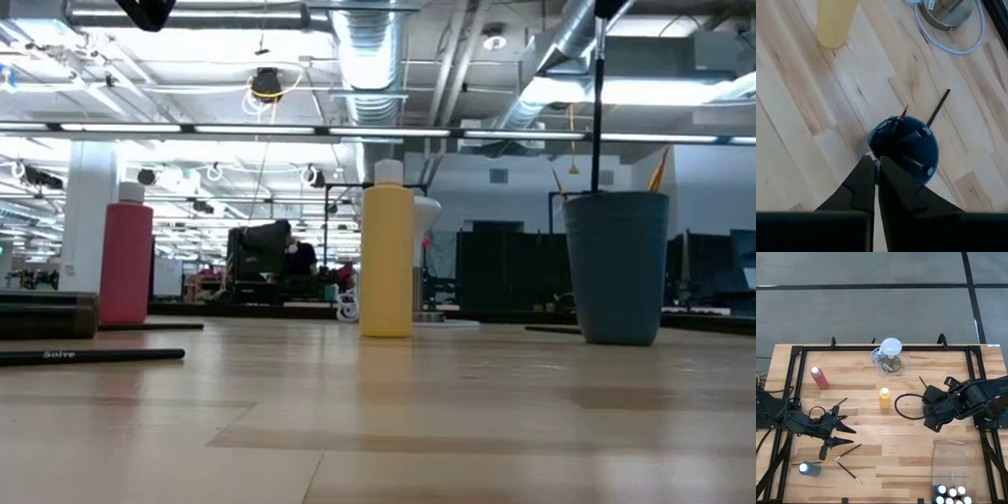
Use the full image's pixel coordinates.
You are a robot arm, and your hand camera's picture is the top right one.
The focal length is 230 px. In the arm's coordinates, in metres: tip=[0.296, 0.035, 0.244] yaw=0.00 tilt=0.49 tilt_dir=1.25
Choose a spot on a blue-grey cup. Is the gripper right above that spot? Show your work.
Blue-grey cup: at (910, 143)
Going straight down, the gripper lands at: (833, 154)
Gap right in the image ~ 0.087 m
Gap up in the image ~ 0.016 m
Image right, in the arm's axes = (cos(yaw), sin(yaw)) = (cos(0.00), sin(0.00)) = (1.000, 0.000)
Image up, in the arm's axes = (-sin(yaw), cos(yaw)) = (0.000, 1.000)
Move = gap right * image right + gap up * image up = 0.087 * (1.000, 0.000) + 0.016 * (0.000, 1.000) = (0.087, 0.016) m
New position = tip + move = (0.296, 0.035) + (0.087, 0.016) = (0.383, 0.051) m
Distance to move = sqrt(0.087**2 + 0.016**2) = 0.088 m
Lined up (within 0.02 m)? 0.088 >= 0.02, so no
